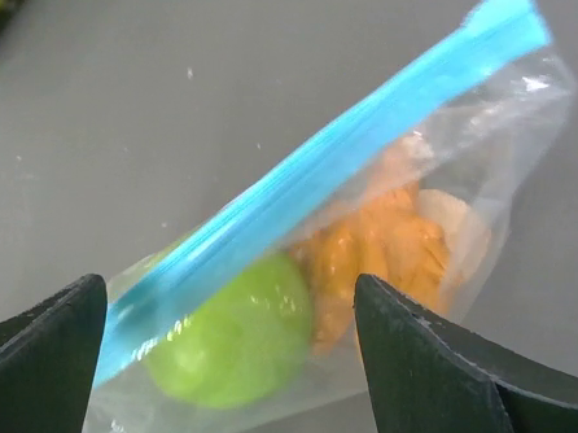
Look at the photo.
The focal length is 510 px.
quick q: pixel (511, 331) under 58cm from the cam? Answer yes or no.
Yes

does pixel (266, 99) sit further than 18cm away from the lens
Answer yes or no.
Yes

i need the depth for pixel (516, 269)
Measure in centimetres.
26.3cm.

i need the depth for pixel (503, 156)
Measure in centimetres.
Maybe 27.1cm.

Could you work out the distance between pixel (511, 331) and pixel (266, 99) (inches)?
Roughly 7.5in.

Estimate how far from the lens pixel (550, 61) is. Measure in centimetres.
27.5cm, roughly.

